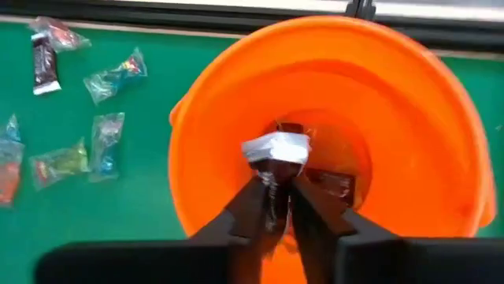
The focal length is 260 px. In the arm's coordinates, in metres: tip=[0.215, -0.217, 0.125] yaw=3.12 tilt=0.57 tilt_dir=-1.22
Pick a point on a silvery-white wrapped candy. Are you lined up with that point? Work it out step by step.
Silvery-white wrapped candy: pixel (275, 147)
Where the gripper would land: (281, 185)
Offset right in the picture ≈ 0.000 m
Offset up in the picture ≈ 0.014 m
Picture right, in the arm's axes = (cos(yaw), sin(yaw)) = (cos(3.12), sin(3.12)) = (-1.000, 0.022)
Picture up, in the arm's axes = (-sin(yaw), cos(yaw)) = (-0.022, -1.000)
Move = offset right × picture right + offset up × picture up = 0.000 × (-1.000, 0.022) + 0.014 × (-0.022, -1.000) = (0.000, -0.014) m
Goal = tip + move = (0.215, -0.217) + (0.000, -0.014) = (0.215, -0.231) m
Distance to move = √(0.000² + (-0.014)²) = 0.014 m
Lined up (within 0.02 m)? 0.014 < 0.02, so yes
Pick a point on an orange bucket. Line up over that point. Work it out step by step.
Orange bucket: pixel (409, 118)
Where the gripper would land: (281, 185)
Offset right in the picture ≈ 0.067 m
Offset up in the picture ≈ 0.036 m
Picture right, in the arm's axes = (cos(yaw), sin(yaw)) = (cos(3.12), sin(3.12)) = (-1.000, 0.022)
Picture up, in the arm's axes = (-sin(yaw), cos(yaw)) = (-0.022, -1.000)
Move = offset right × picture right + offset up × picture up = 0.067 × (-1.000, 0.022) + 0.036 × (-0.022, -1.000) = (-0.068, -0.035) m
Goal = tip + move = (0.215, -0.217) + (-0.068, -0.035) = (0.147, -0.252) m
Distance to move = √((-0.068)² + (-0.035)²) = 0.076 m
Lined up to begin with (within 0.02 m)? 0.076 ≥ 0.02, so no
